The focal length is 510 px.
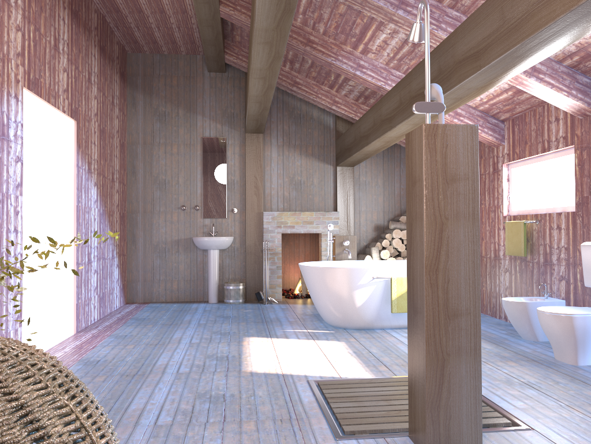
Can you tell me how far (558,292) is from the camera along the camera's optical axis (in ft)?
15.5

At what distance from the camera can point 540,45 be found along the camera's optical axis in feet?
8.91

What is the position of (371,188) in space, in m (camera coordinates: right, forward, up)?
(1.16, 7.84, 0.52)

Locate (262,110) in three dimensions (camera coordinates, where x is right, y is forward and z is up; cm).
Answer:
(-40, 611, 133)

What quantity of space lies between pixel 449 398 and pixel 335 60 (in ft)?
13.6

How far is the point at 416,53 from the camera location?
5.02 metres

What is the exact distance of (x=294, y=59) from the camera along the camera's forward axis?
658cm

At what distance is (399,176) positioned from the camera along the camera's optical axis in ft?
25.9

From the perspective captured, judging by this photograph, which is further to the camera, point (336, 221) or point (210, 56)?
point (336, 221)

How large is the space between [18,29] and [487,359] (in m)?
4.41

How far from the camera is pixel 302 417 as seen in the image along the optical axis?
2771 mm

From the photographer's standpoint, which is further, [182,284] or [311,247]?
[311,247]

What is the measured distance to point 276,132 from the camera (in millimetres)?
7691

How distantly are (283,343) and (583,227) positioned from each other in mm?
2785

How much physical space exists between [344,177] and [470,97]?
4001 millimetres

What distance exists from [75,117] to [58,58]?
25.5 inches

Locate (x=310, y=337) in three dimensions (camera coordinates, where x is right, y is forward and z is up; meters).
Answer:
(0.15, 4.87, -1.10)

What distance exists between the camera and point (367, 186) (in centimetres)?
783

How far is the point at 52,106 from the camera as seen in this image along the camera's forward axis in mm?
4591

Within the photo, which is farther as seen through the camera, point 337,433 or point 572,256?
point 572,256

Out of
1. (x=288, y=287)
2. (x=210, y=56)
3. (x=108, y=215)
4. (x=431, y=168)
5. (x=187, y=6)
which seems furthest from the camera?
(x=288, y=287)

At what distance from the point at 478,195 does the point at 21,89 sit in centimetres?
348

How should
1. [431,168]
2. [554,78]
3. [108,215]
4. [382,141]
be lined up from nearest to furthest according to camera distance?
[431,168] → [554,78] → [382,141] → [108,215]
